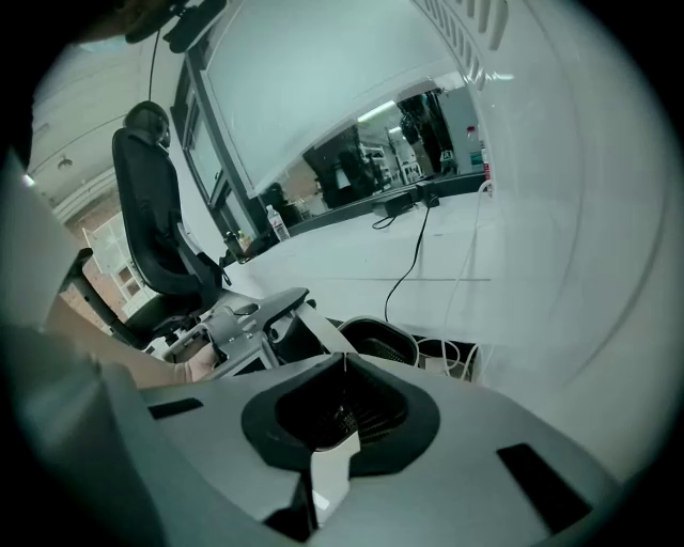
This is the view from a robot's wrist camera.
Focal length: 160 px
Depth-wise, which is further back, the spot at (444, 267) or the spot at (294, 169)? Format: JSON
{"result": "spot at (294, 169)"}
Is the basket at pixel (379, 340) less than 70 cm away from where the picture was taken? Format: JSON
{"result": true}
Is the spot at (222, 189) more in the foreground than the spot at (311, 238)? Format: JSON
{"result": false}
Is it more than 70 cm from the camera to the spot at (480, 363)? Format: JSON
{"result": false}
Tell me how far into the scene the spot at (262, 285) sits, measured from the camera. Answer in centimetres. Format: JSON
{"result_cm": 87.0}
Length of the straight line joining the spot at (311, 238) and the basket at pixel (379, 340) (centimetres)? Format: JSON
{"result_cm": 45.2}
How far does the camera sit from the spot at (407, 235) (centimetres)? Format: JSON
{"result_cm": 27.9}
